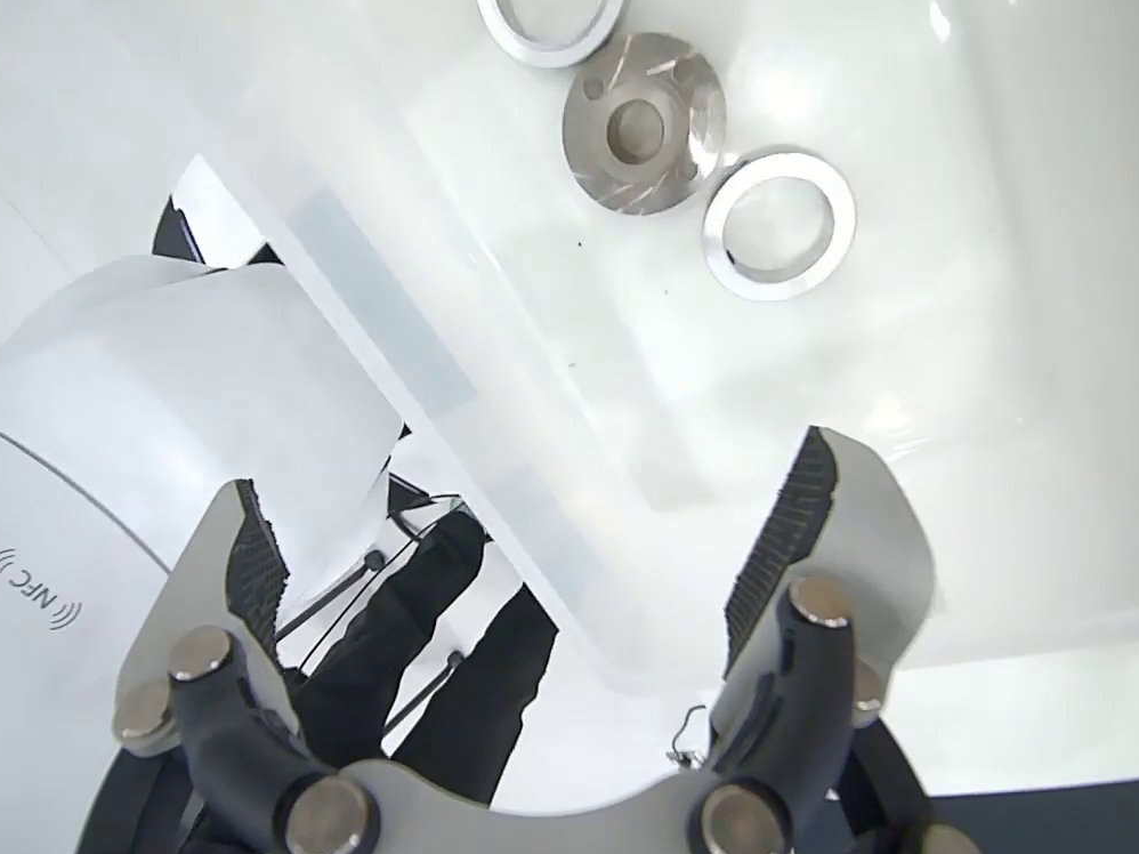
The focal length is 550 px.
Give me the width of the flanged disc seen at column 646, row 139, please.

5.5 cm

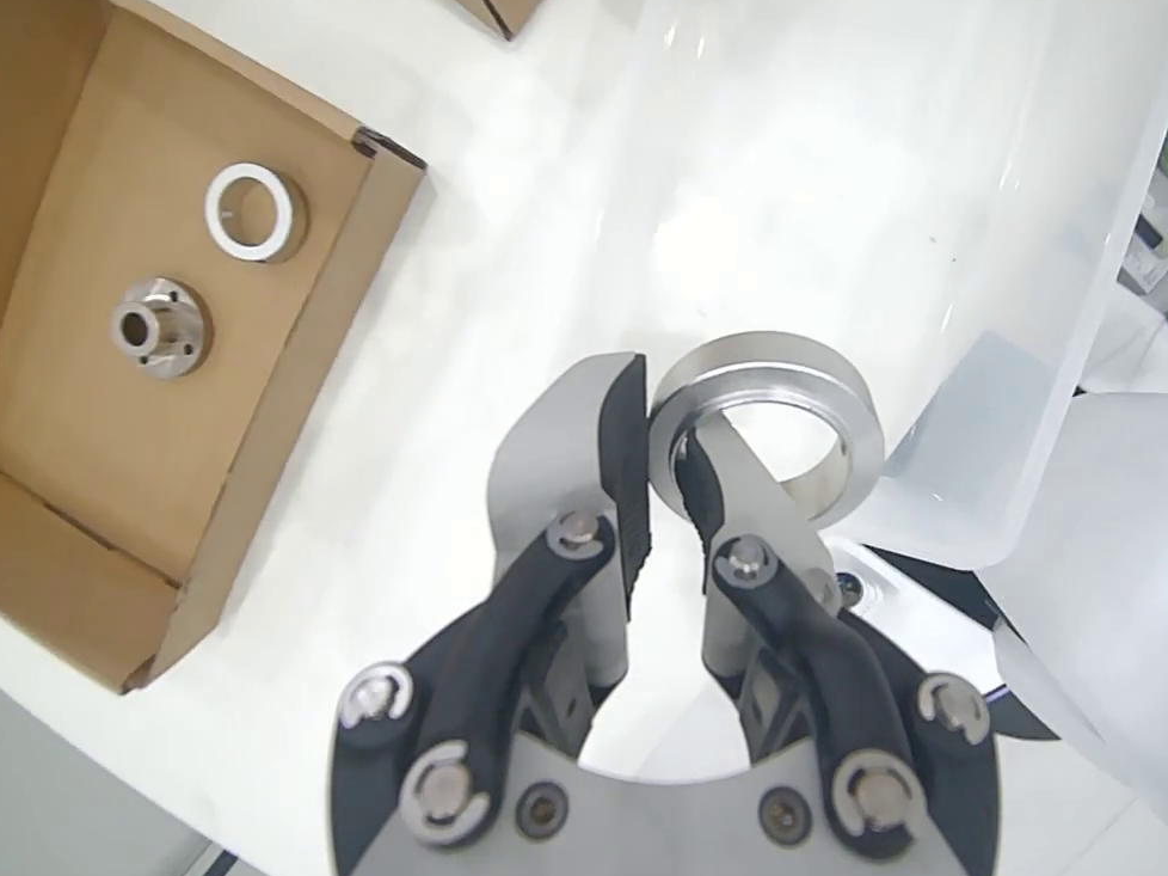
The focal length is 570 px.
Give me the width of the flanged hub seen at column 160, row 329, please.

4.8 cm

